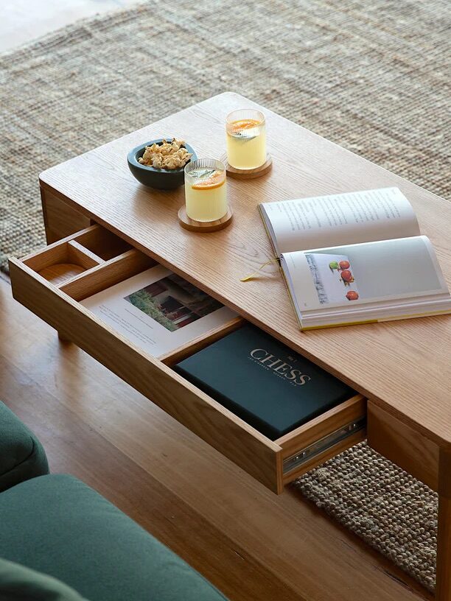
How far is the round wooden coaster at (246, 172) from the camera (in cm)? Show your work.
Edge pixels: (221, 161), (272, 162)
Physical span ≈ 10.2 cm
Apparent span = sqrt((272 - 221)^2 + (162 - 161)^2) = 51 px
Focal length ≈ 1330 px
Distance = focal length * physical span / apparent span = 1330 * 10.2 / 51 = 266.0 cm
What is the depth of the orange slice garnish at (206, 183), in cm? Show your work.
Edge pixels: (192, 188), (225, 180)
Physical span ≈ 6.4 cm
Apparent span = sqrt((225 - 192)^2 + (188 - 180)^2) = 34 px
Distance = focal length * physical span / apparent span = 1330 * 6.4 / 34 = 250.4 cm
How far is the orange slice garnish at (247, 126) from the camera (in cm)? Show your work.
Edge pixels: (229, 130), (259, 121)
Physical span ≈ 6.2 cm
Apparent span = sqrt((259 - 229)^2 + (130 - 121)^2) = 31 px
Distance = focal length * physical span / apparent span = 1330 * 6.2 / 31 = 266.0 cm
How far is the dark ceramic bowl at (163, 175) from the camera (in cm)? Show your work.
Edge pixels: (127, 158), (196, 158)
Physical span ≈ 13.7 cm
Apparent span = 196 - 127 = 69 px
Distance = focal length * physical span / apparent span = 1330 * 13.7 / 69 = 264.1 cm
